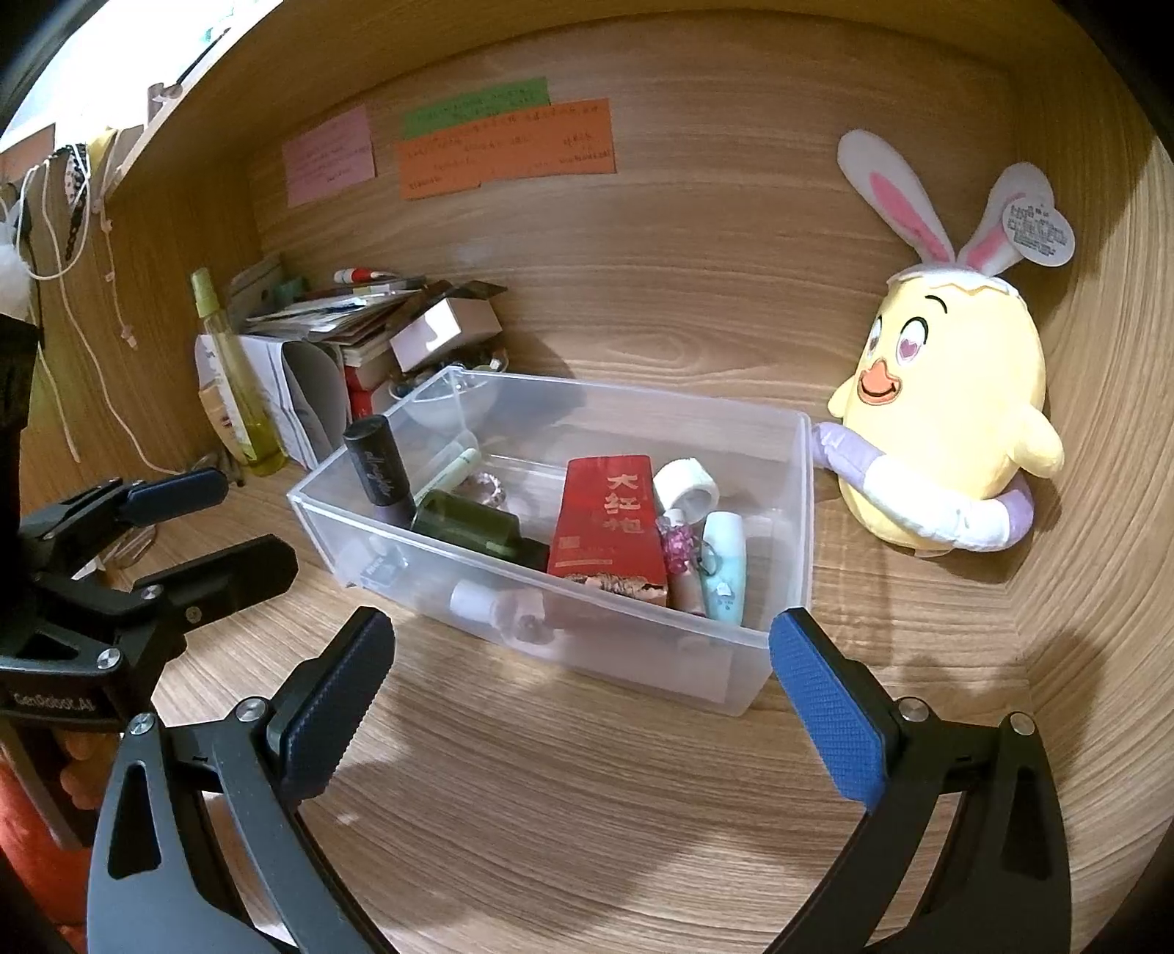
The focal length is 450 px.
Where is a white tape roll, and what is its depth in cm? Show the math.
Location: (686, 487)
Endpoints: (659, 504), (712, 478)
Size in pixels = √((712 - 659)² + (504 - 478)²) = 59 px
Real size ≈ 3.5 cm
Depth = focal length × real size / size in pixels = 450 × 3.5 / 59 = 26.7 cm
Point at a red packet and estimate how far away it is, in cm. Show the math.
Location: (604, 514)
Endpoints: (559, 511), (656, 522)
Size in pixels = √((656 - 559)² + (522 - 511)²) = 98 px
Real size ≈ 5.5 cm
Depth = focal length × real size / size in pixels = 450 × 5.5 / 98 = 25.3 cm
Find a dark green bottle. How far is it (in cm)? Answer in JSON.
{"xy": [469, 525], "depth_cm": 23.5}
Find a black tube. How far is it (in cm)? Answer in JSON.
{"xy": [378, 470], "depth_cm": 21.8}
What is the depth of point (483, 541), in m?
0.23
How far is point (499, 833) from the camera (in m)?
0.15
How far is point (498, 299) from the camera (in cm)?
38.6
